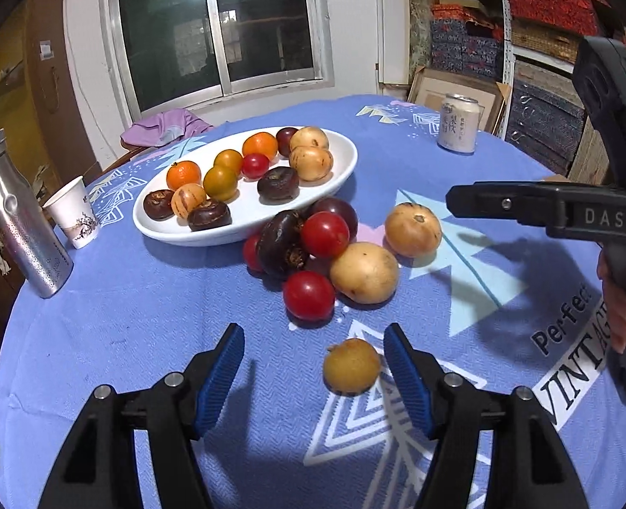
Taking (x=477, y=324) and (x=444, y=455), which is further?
(x=477, y=324)

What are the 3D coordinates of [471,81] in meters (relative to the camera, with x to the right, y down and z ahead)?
(0.788, -0.873, 0.914)

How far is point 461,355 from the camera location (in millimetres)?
130

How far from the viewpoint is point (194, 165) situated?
11.30 inches

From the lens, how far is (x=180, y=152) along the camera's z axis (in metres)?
0.44

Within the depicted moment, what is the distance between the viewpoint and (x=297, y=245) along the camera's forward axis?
0.17 meters

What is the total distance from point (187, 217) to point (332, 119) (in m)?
0.39

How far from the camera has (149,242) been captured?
24.2cm

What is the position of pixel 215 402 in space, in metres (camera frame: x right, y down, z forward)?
(-0.033, 0.050, 0.075)

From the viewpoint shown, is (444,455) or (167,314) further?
(167,314)

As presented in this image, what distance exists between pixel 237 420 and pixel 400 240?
0.15 meters

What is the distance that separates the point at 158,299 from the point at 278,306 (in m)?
0.10

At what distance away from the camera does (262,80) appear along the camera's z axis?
122.7 centimetres

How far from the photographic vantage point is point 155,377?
0.13 meters

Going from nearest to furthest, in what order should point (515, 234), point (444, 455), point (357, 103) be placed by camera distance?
point (444, 455)
point (515, 234)
point (357, 103)

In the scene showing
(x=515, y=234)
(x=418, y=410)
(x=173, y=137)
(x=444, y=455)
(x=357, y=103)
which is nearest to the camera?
(x=444, y=455)

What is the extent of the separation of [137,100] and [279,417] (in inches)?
65.11

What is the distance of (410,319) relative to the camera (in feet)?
0.51

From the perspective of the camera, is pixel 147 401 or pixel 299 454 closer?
pixel 147 401

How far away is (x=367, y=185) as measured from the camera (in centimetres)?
27.6

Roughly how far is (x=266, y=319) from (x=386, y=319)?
0.08 metres

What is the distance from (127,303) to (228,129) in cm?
44.0

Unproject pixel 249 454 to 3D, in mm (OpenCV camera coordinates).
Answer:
(-33, 101, 102)
